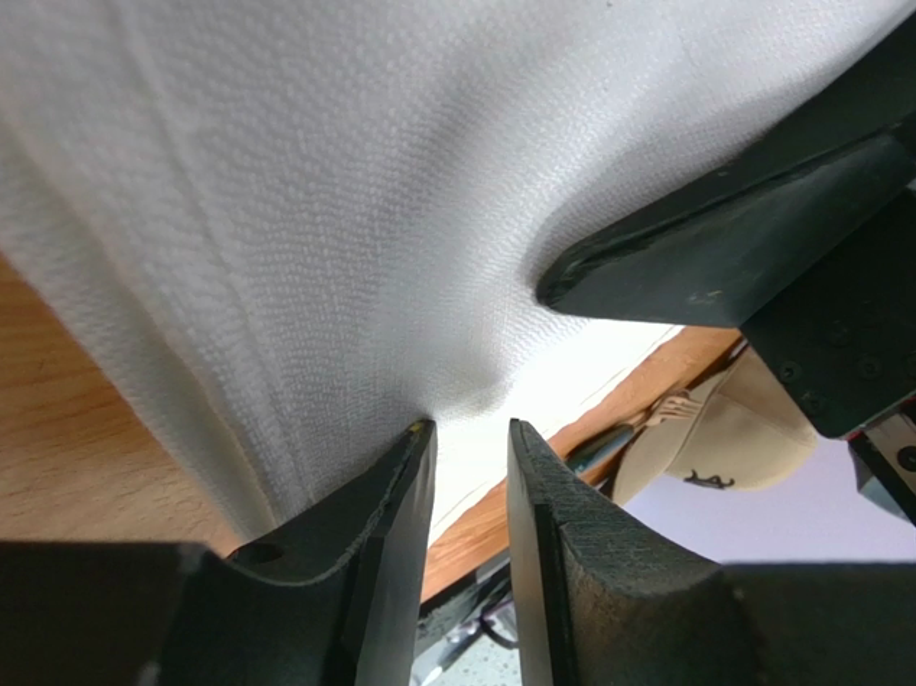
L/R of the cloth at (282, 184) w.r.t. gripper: Left
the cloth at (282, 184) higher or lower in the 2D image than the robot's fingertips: Higher
